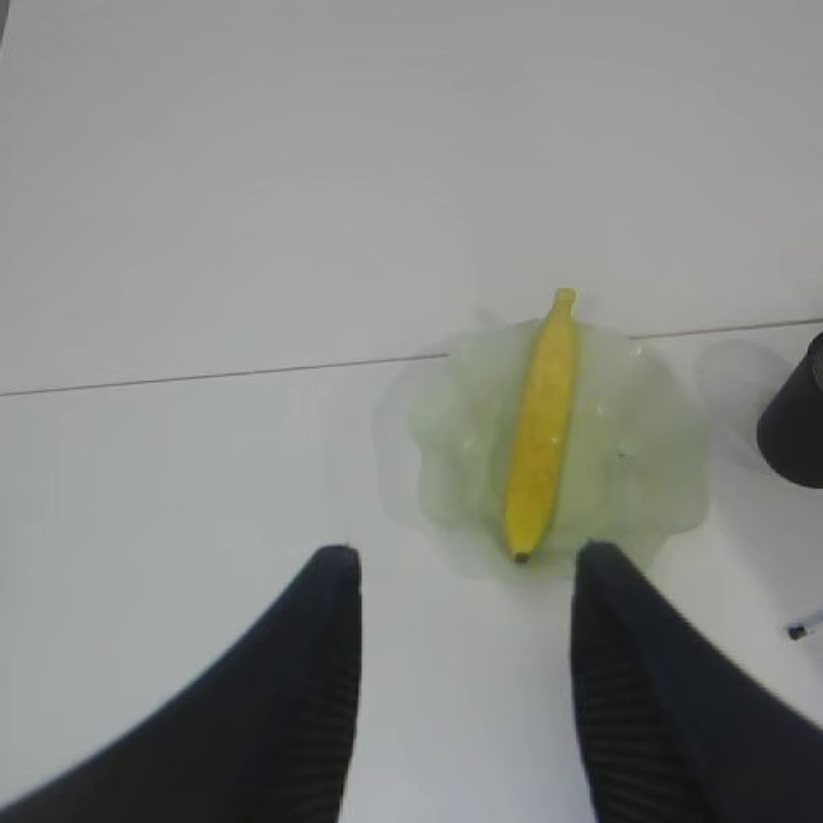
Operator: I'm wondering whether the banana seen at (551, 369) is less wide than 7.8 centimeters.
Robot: Yes.
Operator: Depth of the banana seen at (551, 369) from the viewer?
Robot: The camera sees the banana seen at (551, 369) at a depth of 24.8 inches.
